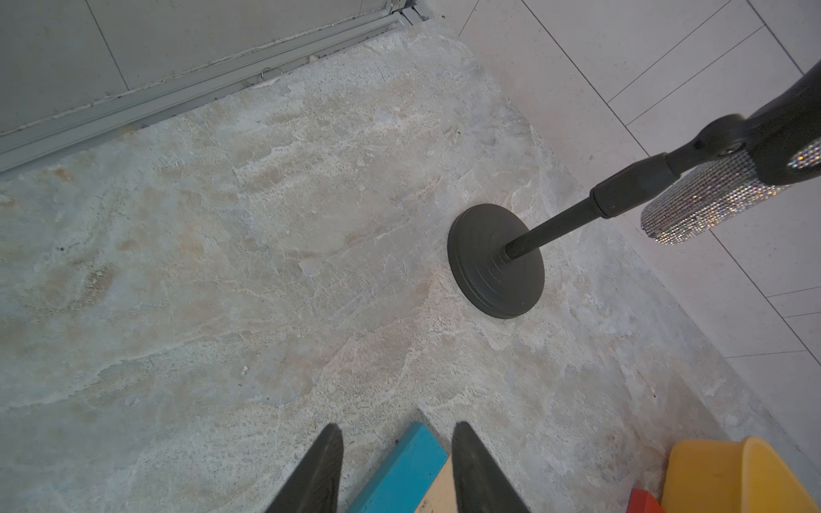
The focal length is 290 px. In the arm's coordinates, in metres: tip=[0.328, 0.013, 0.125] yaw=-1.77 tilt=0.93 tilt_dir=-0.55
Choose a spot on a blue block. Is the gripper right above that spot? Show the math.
Blue block: pixel (394, 490)
Going straight down, the gripper lands at: (327, 412)
Error right in the image ≈ 0.044 m
Error up in the image ≈ -0.043 m
Image right, in the arm's axes = (cos(yaw), sin(yaw)) = (cos(-1.77), sin(-1.77)) = (-0.198, -0.980)
Image up, in the arm's axes = (-sin(yaw), cos(yaw)) = (0.980, -0.198)
Move = error right × image right + error up × image up = 0.044 × (-0.198, -0.980) + (-0.043) × (0.980, -0.198) = (-0.051, -0.035) m
Target = tip + move = (0.328, 0.013) + (-0.051, -0.035) = (0.277, -0.022) m
Length of the move = √((-0.051)² + (-0.035)²) = 0.062 m
Lined up (within 0.02 m)? 0.062 ≥ 0.02, so no
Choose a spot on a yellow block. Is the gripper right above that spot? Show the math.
Yellow block: pixel (440, 496)
Going straight down, the gripper lands at: (327, 412)
Error right in the image ≈ 0.077 m
Error up in the image ≈ -0.049 m
Image right, in the arm's axes = (cos(yaw), sin(yaw)) = (cos(-1.77), sin(-1.77)) = (-0.198, -0.980)
Image up, in the arm's axes = (-sin(yaw), cos(yaw)) = (0.980, -0.198)
Move = error right × image right + error up × image up = 0.077 × (-0.198, -0.980) + (-0.049) × (0.980, -0.198) = (-0.063, -0.066) m
Target = tip + move = (0.328, 0.013) + (-0.063, -0.066) = (0.265, -0.053) m
Length of the move = √((-0.063)² + (-0.066)²) = 0.091 m
Lined up (within 0.02 m)? 0.091 ≥ 0.02, so no
